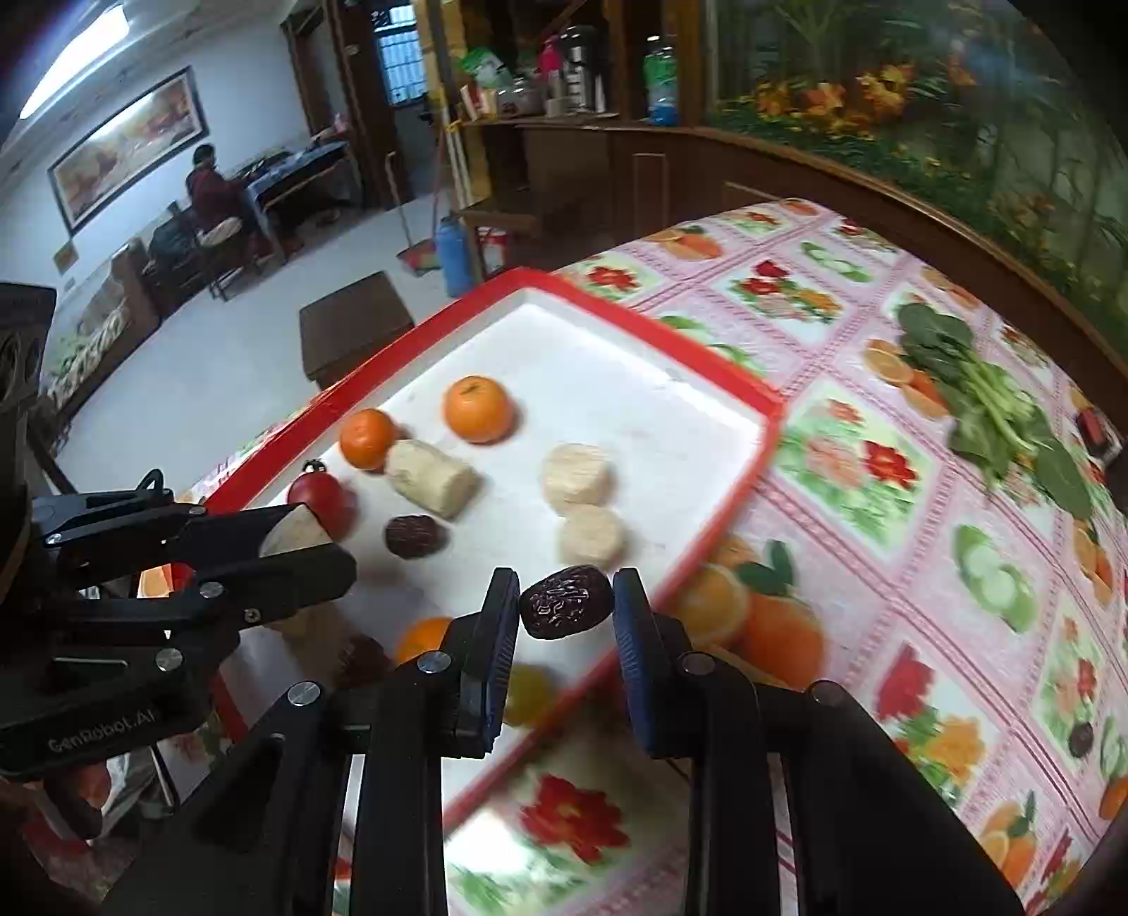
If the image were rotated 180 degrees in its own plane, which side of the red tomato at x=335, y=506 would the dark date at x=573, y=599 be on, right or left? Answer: left
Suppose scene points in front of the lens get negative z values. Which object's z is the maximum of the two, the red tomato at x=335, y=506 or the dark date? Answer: the dark date
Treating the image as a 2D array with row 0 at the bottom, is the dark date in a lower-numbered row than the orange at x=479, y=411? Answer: yes
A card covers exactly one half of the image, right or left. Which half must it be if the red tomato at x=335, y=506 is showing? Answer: right
